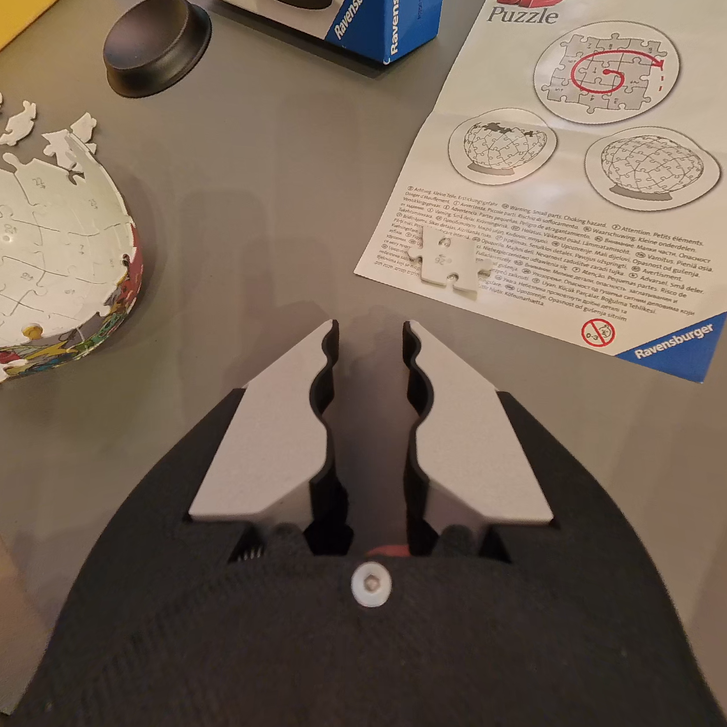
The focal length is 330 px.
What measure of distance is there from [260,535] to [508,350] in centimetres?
11.9

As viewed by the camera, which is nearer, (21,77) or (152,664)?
(152,664)

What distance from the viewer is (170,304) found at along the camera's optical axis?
0.192 m

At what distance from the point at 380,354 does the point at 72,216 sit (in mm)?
198

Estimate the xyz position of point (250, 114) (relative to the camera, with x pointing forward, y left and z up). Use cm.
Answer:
(21.3, 7.3, 16.2)

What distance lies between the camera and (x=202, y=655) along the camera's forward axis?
0.044 meters

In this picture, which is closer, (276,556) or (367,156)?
(276,556)

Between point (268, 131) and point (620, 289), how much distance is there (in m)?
0.214

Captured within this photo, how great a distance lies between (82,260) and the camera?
0.666 ft

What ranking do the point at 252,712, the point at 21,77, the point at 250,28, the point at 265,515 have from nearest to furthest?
the point at 252,712 → the point at 265,515 → the point at 250,28 → the point at 21,77

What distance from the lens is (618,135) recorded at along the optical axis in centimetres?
15.1

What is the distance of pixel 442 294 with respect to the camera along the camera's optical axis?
15.5cm

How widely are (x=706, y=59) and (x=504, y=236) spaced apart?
0.125 m

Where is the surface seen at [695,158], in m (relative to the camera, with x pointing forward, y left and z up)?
(0.139, -0.146, 0.090)

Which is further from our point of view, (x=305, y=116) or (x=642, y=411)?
(x=305, y=116)

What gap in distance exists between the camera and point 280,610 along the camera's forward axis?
48mm

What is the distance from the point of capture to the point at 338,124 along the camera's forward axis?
0.194m

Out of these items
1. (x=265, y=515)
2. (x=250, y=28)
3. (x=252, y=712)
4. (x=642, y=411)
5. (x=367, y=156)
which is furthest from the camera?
(x=250, y=28)

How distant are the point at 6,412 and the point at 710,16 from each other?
0.429 meters

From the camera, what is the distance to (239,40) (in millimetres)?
233

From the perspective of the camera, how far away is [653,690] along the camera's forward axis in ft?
0.133

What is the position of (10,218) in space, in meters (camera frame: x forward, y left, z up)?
(0.190, 0.199, 0.082)

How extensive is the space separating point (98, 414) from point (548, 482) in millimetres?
218
